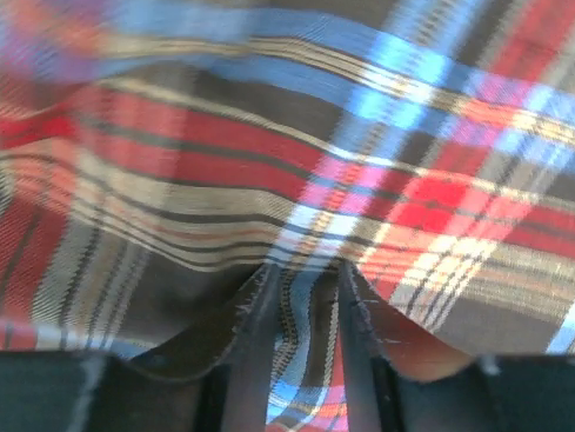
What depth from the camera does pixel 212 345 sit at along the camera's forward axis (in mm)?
82

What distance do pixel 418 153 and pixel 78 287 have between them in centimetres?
10.4

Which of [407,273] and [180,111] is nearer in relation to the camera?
[180,111]

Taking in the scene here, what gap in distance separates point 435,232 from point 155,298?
3.42 inches

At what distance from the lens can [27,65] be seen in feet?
0.360

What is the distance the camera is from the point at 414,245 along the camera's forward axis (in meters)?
0.140

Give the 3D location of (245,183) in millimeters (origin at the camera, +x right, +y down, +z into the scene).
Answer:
(-12, -9, 127)

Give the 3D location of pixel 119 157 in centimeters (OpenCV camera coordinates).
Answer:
(-4.4, -1.5, 12.1)

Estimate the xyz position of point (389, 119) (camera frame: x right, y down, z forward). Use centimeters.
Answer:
(2.7, -2.6, 12.1)

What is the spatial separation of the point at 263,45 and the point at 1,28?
0.059 metres

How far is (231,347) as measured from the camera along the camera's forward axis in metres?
0.081

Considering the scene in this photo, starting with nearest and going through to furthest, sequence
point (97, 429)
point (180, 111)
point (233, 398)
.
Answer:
1. point (97, 429)
2. point (233, 398)
3. point (180, 111)

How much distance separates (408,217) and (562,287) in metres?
0.064

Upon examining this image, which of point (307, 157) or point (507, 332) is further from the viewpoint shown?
point (507, 332)

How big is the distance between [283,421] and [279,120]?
10.9 centimetres

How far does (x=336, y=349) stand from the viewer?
5.96 inches

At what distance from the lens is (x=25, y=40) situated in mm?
107

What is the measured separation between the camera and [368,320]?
0.308ft

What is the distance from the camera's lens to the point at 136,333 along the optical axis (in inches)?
5.52

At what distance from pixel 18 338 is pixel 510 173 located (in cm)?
15.0

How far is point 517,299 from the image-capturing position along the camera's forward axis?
0.496 ft

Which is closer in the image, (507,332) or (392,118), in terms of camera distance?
(392,118)

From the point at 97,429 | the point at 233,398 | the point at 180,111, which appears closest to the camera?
the point at 97,429
